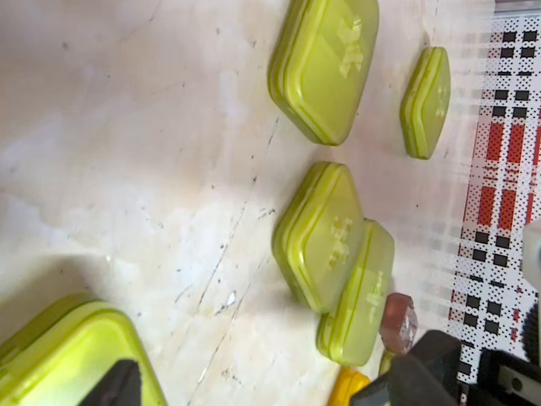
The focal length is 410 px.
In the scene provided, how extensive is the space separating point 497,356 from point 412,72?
25.0 cm

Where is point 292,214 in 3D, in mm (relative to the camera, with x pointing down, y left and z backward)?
(5, -12, -233)

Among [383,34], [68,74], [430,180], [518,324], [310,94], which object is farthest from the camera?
[518,324]

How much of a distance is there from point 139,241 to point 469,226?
763 mm

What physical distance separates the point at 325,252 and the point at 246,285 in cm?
5.2

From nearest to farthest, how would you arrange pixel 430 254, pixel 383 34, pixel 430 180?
pixel 383 34
pixel 430 180
pixel 430 254

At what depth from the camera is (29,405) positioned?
11.3cm

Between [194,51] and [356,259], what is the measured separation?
17.6cm

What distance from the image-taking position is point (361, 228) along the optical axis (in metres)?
0.280

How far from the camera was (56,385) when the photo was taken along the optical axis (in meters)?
0.120

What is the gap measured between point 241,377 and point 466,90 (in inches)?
21.79

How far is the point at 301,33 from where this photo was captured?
19.5 centimetres

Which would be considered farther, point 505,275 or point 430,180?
point 505,275

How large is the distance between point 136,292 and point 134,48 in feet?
0.282

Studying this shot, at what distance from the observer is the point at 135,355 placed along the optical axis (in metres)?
0.142

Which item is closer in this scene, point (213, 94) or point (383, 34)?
point (213, 94)

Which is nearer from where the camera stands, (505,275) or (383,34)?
(383,34)

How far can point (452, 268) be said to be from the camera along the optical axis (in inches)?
27.29

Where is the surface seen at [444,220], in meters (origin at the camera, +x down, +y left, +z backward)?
(0.020, -0.248, -0.596)

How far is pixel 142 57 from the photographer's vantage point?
0.462 feet

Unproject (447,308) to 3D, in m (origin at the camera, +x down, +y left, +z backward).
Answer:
(0.158, -0.290, -0.706)

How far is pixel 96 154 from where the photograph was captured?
13.4 cm

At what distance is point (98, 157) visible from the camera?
13.5 cm
